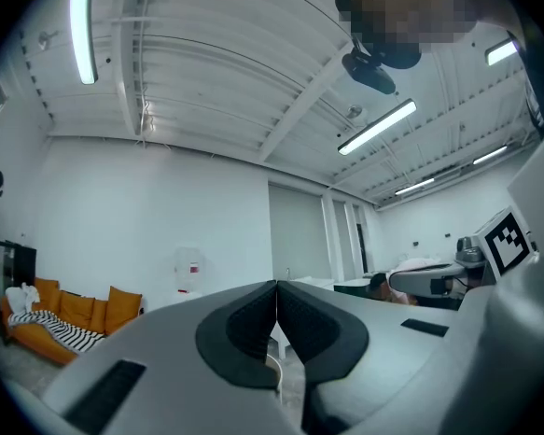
I need to know which is nearer the camera, the spot at pixel x=387, y=132 or the spot at pixel x=314, y=91. Format: JSON
=> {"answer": "spot at pixel x=314, y=91"}
From the spot at pixel x=296, y=177, how far is the spot at pixel x=313, y=188 (cm)? A rough figure will do. Format: JSON
=> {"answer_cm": 53}
Tell me the distance between the spot at pixel x=314, y=91 and the spot at pixel x=290, y=125. In cm, please. A rough figure will do. Format: JSON
=> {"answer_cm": 51}
Estimate the camera's range to the spot at pixel x=269, y=243. In cm, please. A rough figure will do. Format: JSON
=> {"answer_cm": 214}
please estimate depth for the spot at pixel x=271, y=91
In cm, please. A rough figure will do. Format: JSON
=> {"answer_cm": 126}
depth from camera for the spot at pixel x=296, y=177
In cm, please. A rough figure will do. Format: JSON
=> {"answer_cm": 283}
